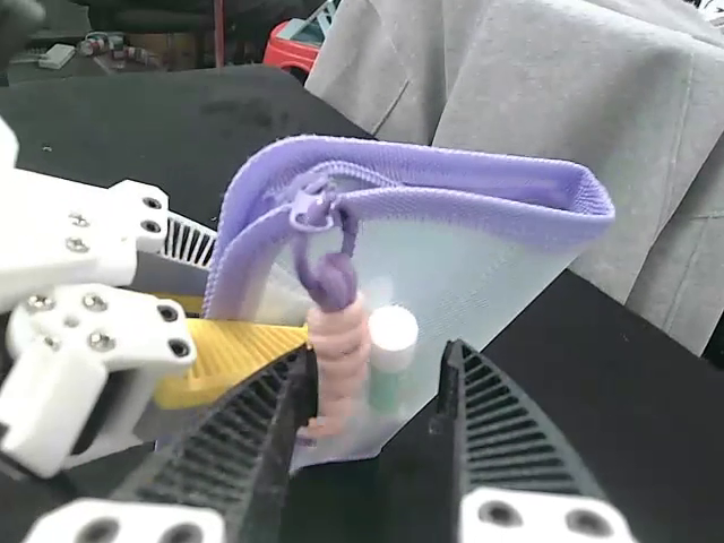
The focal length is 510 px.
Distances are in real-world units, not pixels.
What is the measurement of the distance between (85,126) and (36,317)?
1.498ft

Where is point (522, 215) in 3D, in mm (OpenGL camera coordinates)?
(52, 16, -161)

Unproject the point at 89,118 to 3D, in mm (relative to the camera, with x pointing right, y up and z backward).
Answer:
(-259, 143, -502)

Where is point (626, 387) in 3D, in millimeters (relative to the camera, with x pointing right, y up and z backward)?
(195, -88, -373)

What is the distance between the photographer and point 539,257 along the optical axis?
17.9cm

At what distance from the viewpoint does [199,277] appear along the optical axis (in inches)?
6.40

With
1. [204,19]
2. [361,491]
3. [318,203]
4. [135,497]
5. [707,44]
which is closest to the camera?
[135,497]

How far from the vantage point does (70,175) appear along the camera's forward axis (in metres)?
0.433

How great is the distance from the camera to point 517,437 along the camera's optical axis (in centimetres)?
9.8

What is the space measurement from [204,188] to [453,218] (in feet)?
1.116

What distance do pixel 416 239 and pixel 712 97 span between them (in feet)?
1.373

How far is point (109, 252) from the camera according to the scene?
123 millimetres

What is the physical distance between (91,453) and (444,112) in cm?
55.7

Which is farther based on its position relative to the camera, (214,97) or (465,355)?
(214,97)

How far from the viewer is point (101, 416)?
0.116 metres

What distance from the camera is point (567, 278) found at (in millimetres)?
452

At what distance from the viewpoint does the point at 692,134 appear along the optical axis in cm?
45.0

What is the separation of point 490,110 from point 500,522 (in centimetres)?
54.1

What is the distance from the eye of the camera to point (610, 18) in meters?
0.473

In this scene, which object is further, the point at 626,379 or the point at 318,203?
the point at 626,379

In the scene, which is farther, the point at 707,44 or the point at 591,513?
the point at 707,44

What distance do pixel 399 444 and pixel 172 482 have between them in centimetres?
24.7

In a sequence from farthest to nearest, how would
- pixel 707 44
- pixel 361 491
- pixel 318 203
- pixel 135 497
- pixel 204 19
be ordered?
pixel 204 19, pixel 707 44, pixel 361 491, pixel 318 203, pixel 135 497
